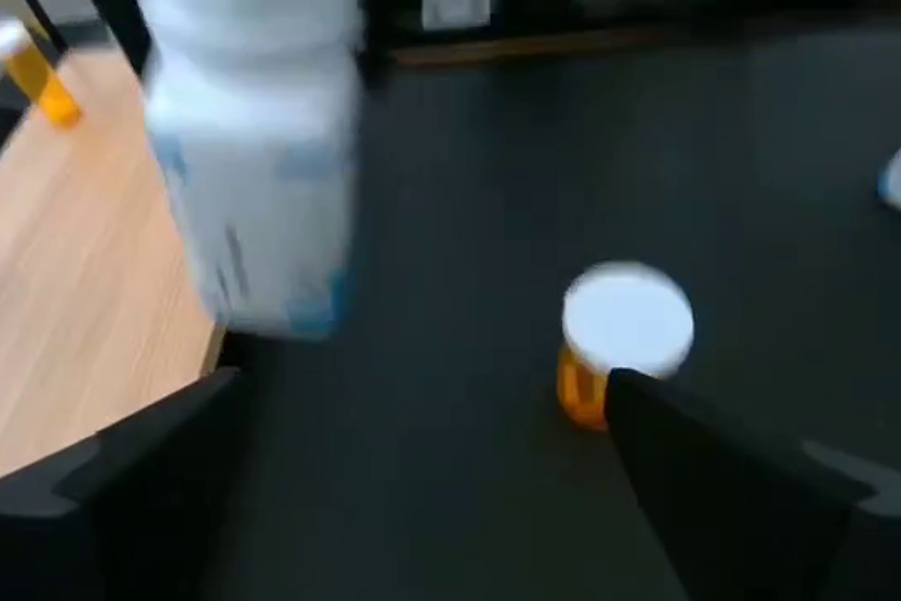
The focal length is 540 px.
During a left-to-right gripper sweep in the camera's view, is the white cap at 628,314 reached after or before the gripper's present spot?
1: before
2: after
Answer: 2
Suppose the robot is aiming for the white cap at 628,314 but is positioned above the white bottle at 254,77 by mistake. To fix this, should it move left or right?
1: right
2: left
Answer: 1
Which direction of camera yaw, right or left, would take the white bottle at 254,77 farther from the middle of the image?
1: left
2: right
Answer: 2
